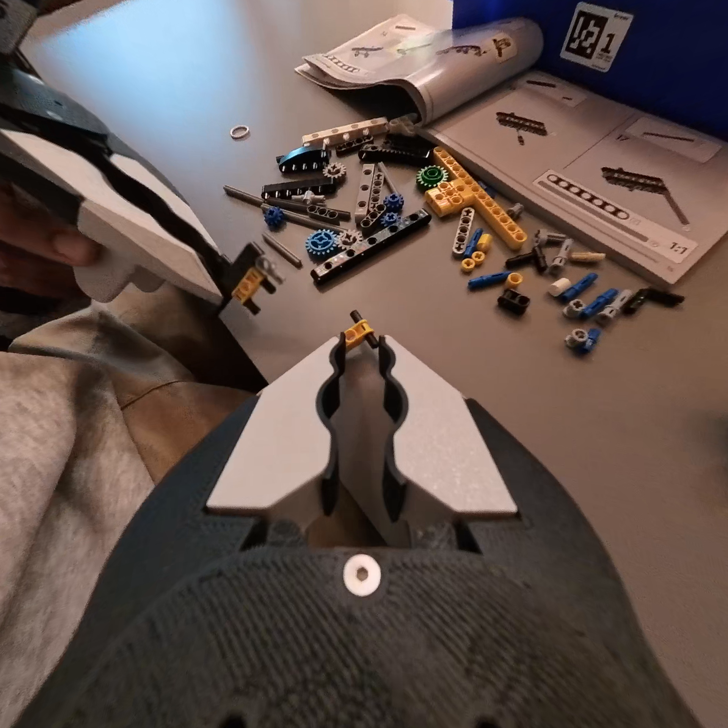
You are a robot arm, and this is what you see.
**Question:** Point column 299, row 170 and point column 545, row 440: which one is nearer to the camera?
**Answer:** point column 545, row 440

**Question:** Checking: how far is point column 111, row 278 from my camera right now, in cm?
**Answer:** 15.9 cm

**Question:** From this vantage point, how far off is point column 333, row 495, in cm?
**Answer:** 7.6 cm

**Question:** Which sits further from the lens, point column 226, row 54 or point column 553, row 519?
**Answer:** point column 226, row 54

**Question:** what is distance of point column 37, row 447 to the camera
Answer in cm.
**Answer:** 13.1 cm

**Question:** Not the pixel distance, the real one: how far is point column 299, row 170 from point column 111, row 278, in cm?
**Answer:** 15.6 cm

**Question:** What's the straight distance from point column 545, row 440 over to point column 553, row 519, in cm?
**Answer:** 9.3 cm

